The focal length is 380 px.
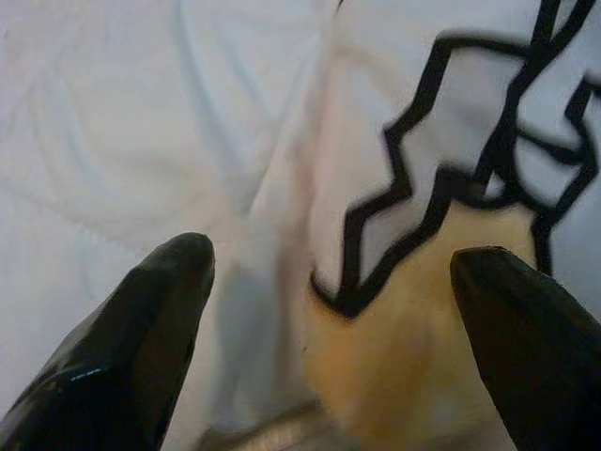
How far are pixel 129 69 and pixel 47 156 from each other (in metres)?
0.049

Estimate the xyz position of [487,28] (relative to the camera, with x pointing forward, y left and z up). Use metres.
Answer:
(0.116, -0.056, 0.060)

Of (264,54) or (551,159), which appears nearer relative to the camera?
(551,159)

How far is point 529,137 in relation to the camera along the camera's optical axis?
115 mm

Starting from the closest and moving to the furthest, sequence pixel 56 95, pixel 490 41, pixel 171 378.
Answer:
pixel 171 378 < pixel 490 41 < pixel 56 95

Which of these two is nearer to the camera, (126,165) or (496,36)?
(496,36)

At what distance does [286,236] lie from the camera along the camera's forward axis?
0.417ft

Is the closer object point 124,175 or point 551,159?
point 551,159

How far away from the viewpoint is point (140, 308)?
0.066m

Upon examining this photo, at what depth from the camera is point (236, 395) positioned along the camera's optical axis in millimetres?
132

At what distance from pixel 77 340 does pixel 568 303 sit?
0.275ft

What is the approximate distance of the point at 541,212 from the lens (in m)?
0.117

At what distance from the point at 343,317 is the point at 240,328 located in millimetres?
37

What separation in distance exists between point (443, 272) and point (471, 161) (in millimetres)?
34

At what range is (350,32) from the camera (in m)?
0.136

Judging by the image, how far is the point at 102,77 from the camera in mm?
161

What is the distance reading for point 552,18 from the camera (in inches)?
4.53

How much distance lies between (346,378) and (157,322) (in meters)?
0.067

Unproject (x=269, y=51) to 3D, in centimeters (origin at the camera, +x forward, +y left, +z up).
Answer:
(15.2, 1.3, 7.0)

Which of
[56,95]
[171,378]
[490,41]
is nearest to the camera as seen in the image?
[171,378]

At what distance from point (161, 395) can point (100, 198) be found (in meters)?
0.091

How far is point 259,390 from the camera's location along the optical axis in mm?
133

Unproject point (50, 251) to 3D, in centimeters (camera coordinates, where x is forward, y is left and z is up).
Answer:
(13.1, 8.6, -0.8)
